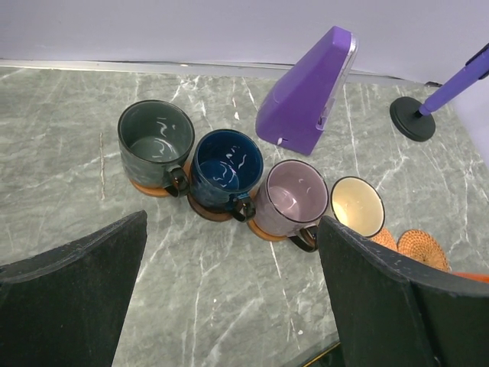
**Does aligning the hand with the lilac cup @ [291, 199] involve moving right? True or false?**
true

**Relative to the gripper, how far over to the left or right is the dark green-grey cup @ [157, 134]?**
11.9 centimeters to the left

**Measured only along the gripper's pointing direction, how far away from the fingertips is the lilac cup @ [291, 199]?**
19.4 centimeters

